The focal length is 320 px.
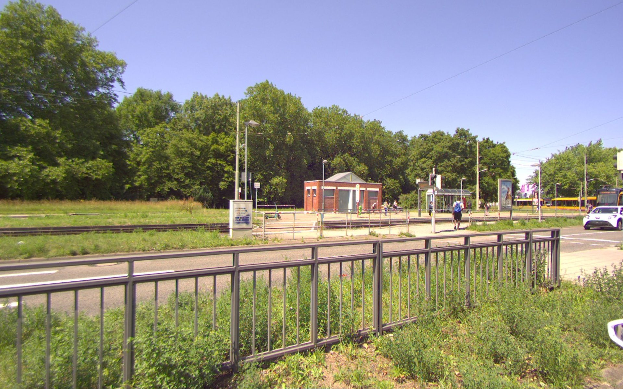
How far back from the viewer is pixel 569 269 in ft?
20.7

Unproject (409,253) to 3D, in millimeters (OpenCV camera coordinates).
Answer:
(2726, 1570, 9170)

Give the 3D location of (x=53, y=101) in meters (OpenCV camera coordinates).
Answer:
(-29.80, -10.48, 36.55)

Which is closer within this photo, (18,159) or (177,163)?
(18,159)

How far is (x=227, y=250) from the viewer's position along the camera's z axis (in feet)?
32.2

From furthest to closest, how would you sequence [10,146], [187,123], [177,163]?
[187,123], [177,163], [10,146]

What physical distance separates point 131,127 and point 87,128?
75.6ft

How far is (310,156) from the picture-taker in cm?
6605

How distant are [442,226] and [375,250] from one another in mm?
9507

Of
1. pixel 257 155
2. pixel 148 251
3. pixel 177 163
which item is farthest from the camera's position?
pixel 257 155

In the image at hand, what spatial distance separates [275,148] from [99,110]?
83.7 feet

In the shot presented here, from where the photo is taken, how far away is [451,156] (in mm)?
59580

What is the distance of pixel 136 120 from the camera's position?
6272cm

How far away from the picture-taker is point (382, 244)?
1141 cm

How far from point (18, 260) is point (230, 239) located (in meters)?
5.40

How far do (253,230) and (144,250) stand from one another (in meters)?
5.41

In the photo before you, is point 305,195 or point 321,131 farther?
point 321,131

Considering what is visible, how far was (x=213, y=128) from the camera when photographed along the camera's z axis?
61.6 metres

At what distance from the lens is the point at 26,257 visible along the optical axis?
7.99 metres

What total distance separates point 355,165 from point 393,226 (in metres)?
50.9

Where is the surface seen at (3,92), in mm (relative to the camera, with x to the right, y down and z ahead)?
(-34133, -10982, 35133)

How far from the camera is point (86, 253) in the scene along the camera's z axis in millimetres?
8613

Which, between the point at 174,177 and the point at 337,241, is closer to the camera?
the point at 337,241
